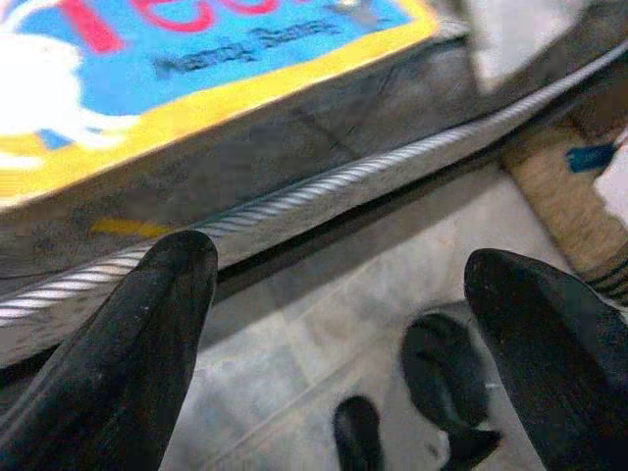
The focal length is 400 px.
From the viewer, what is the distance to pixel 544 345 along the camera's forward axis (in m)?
0.07

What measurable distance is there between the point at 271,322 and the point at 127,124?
49.8 centimetres

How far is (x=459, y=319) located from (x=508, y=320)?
20.8 centimetres

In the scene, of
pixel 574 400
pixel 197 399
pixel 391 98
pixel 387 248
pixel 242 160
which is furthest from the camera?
pixel 387 248

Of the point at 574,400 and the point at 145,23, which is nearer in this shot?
the point at 574,400

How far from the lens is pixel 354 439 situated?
553 millimetres

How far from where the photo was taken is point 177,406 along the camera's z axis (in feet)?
0.25

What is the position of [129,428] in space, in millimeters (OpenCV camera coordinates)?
(-28, 29, 58)

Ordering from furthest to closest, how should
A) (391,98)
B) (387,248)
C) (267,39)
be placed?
(387,248)
(391,98)
(267,39)

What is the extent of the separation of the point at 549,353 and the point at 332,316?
55.4 centimetres

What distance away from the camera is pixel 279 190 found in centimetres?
19.6

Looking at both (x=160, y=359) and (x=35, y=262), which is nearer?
(x=160, y=359)

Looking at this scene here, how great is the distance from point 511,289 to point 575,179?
2.844 feet

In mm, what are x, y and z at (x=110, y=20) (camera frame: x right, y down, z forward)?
(-61, -63, 115)

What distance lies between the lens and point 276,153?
0.17 meters

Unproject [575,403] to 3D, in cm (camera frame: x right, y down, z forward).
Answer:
(4.1, 2.7, 6.3)

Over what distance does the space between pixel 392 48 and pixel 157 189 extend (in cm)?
10.1

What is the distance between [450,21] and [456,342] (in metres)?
0.19

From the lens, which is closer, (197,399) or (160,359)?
(160,359)

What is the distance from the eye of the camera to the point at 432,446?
272 millimetres

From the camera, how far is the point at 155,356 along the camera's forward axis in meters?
0.06

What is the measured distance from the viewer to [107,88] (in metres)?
0.11

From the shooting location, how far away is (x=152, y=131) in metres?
0.11
